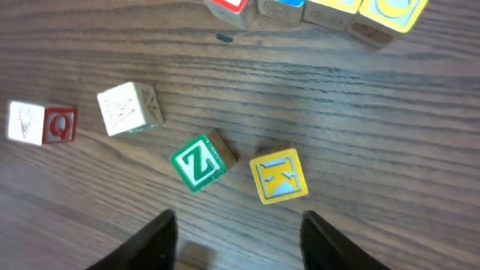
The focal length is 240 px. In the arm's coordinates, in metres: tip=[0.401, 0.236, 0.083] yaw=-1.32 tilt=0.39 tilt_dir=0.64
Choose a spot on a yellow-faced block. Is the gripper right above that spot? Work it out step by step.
Yellow-faced block: at (279, 175)
Spot straight below the gripper: (252, 183)
Gap right in the picture ≈ 0.016 m
Gap up in the picture ≈ 0.006 m
Picture right, in the arm's axes = (cos(yaw), sin(yaw)) = (cos(-1.32), sin(-1.32)) = (0.248, -0.969)
Picture up, in the arm's axes = (-sin(yaw), cos(yaw)) = (0.969, 0.248)
Move = gap right × picture right + gap up × picture up = 0.016 × (0.248, -0.969) + 0.006 × (0.969, 0.248) = (0.010, -0.014) m
New position = tip + move = (0.401, 0.236) + (0.010, -0.014) = (0.411, 0.222) m
Length of the move = √(0.010² + (-0.014)²) = 0.017 m
Lined up (within 0.02 m)? 0.017 < 0.02, so yes
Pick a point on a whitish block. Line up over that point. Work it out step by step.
Whitish block: at (129, 108)
Spot straight below the gripper: (252, 183)
Gap right in the picture ≈ -0.085 m
Gap up in the picture ≈ 0.048 m
Picture right, in the arm's axes = (cos(yaw), sin(yaw)) = (cos(-1.32), sin(-1.32)) = (0.248, -0.969)
Picture up, in the arm's axes = (-sin(yaw), cos(yaw)) = (0.969, 0.248)
Move = gap right × picture right + gap up × picture up = -0.085 × (0.248, -0.969) + 0.048 × (0.969, 0.248) = (0.025, 0.094) m
New position = tip + move = (0.401, 0.236) + (0.025, 0.094) = (0.426, 0.330) m
Length of the move = √(0.025² + 0.094²) = 0.097 m
Lined up before the move (within 0.02 m)? 0.097 ≥ 0.02, so no
